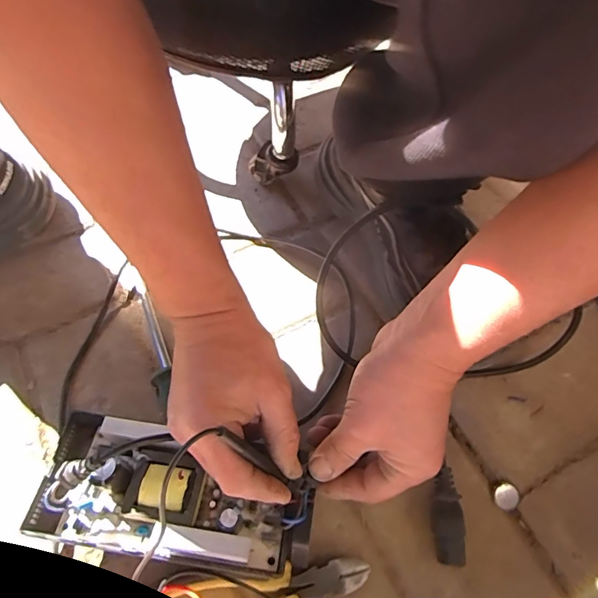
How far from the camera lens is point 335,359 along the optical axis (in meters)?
0.394

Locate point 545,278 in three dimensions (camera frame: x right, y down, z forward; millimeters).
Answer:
(121, -10, 222)

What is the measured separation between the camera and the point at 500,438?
0.357 m

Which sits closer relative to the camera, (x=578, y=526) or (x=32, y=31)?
(x=32, y=31)

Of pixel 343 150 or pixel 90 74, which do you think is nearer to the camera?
pixel 90 74

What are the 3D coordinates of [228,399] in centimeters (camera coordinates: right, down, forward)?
(-4.0, 5.7, 25.4)

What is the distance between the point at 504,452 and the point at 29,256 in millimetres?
464

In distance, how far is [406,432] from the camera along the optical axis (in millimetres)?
258

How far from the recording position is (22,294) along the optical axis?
425 mm

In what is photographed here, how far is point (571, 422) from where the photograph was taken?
365mm

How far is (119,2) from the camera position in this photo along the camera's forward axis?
0.217 meters

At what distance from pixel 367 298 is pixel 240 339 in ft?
0.620

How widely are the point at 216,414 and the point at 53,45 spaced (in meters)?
0.191

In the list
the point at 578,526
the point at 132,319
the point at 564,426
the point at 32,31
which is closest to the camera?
the point at 32,31

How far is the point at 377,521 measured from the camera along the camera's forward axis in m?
0.337

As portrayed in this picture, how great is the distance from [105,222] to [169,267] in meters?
0.042

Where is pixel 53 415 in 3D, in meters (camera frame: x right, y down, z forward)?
(-0.200, 0.095, 0.370)

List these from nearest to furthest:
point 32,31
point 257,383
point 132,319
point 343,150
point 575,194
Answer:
point 32,31
point 575,194
point 257,383
point 343,150
point 132,319

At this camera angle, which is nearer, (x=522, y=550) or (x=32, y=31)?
(x=32, y=31)

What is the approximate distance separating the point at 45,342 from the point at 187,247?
0.227 m

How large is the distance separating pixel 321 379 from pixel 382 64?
9.64 inches

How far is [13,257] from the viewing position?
449 millimetres

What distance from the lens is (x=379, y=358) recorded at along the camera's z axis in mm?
271
